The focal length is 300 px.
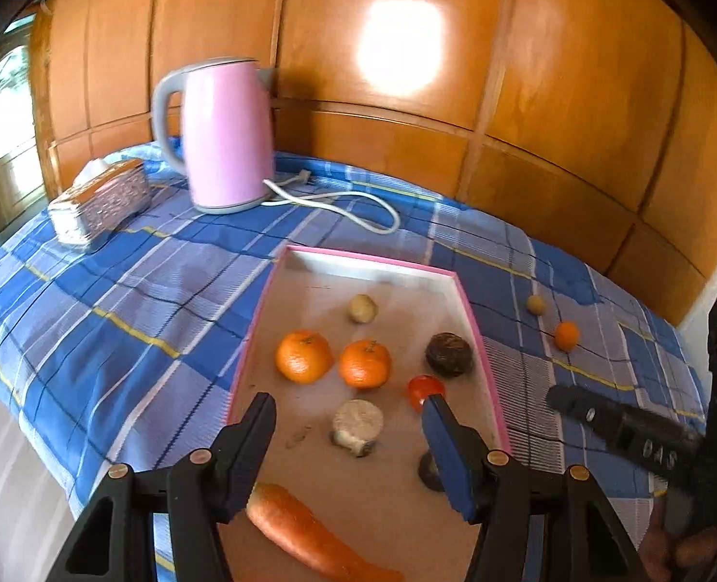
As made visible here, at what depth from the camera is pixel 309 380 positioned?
20.4 cm

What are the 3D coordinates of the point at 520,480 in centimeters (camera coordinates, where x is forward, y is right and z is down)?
(5.9, 4.5, 5.0)

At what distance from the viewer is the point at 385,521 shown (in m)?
0.145

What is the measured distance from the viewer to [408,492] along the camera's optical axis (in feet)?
0.531

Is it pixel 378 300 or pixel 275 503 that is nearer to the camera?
pixel 275 503

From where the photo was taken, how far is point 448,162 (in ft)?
1.608

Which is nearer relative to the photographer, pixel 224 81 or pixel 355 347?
pixel 355 347

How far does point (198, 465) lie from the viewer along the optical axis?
0.062m

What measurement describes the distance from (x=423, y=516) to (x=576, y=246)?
588 mm

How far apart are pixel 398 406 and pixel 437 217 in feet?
1.159

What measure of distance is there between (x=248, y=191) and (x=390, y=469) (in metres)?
0.408

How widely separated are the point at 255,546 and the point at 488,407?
194mm

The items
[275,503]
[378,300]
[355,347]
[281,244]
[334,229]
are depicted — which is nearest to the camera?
[275,503]

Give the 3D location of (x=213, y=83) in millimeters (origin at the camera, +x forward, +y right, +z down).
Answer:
(293, -189, -288)

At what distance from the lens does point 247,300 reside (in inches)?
10.96

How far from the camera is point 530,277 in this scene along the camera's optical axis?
1.322 feet

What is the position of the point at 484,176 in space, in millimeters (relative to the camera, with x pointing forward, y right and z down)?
(487, 233, -217)

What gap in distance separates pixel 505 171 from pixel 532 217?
106mm

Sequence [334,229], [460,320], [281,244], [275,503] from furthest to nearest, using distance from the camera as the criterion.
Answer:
[334,229] > [281,244] > [460,320] > [275,503]

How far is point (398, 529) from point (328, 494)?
5.2cm

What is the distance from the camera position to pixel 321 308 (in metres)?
0.281

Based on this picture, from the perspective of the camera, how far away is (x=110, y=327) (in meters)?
0.223

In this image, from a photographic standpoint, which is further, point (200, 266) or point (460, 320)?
point (200, 266)
